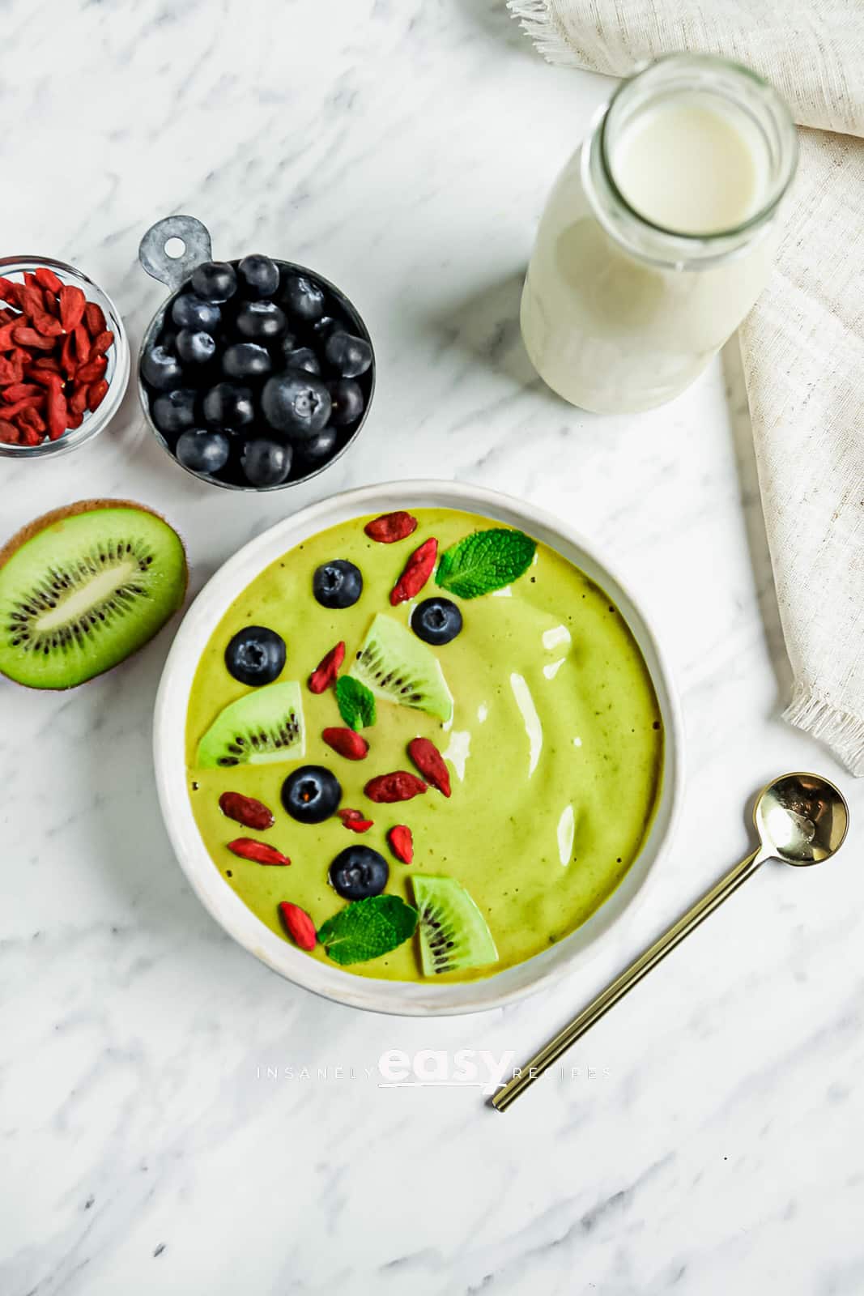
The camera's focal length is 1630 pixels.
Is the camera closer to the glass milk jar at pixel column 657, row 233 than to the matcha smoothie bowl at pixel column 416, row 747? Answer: Yes
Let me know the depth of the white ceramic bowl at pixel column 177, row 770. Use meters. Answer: 0.46 m from the camera.
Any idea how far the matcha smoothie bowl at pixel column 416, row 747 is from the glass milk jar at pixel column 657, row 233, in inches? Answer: 6 in
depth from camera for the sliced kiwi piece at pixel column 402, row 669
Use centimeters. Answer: It's roughly 46 cm from the lens.
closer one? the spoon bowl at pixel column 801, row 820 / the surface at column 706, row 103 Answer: Going with the surface at column 706, row 103.
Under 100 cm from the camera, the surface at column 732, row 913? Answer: Yes
